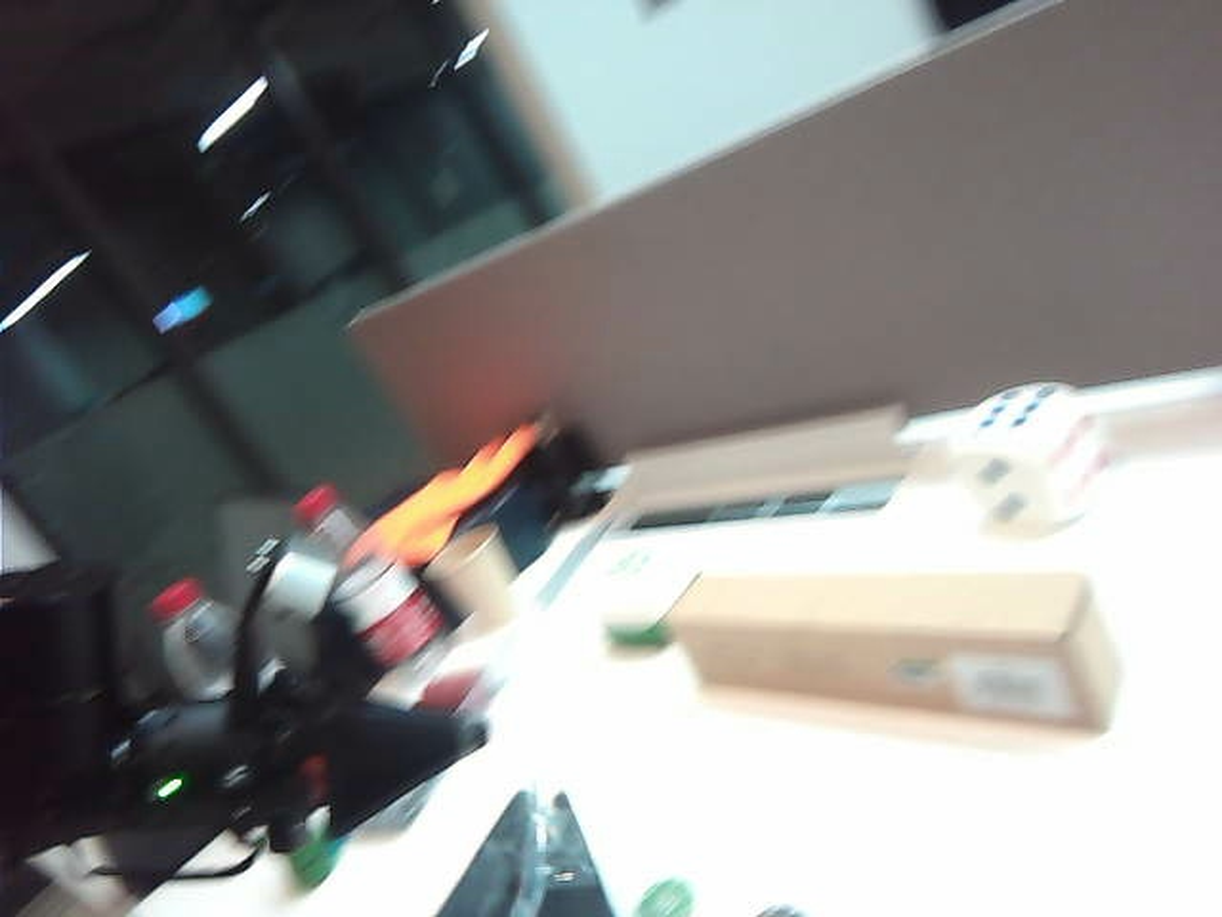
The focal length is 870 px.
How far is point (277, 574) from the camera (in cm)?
37.3
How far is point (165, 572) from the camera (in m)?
3.733
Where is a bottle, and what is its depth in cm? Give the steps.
Location: (379, 597)
Edges: (340, 609), (399, 564)
Apparent span = √((399 − 340)² + (609 − 564)²) = 74 px
True span ≈ 7.2 cm
Depth = focal length × true span ÷ apparent span = 870 × 7.2 ÷ 74 = 84.6 cm
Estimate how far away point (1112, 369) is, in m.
0.726
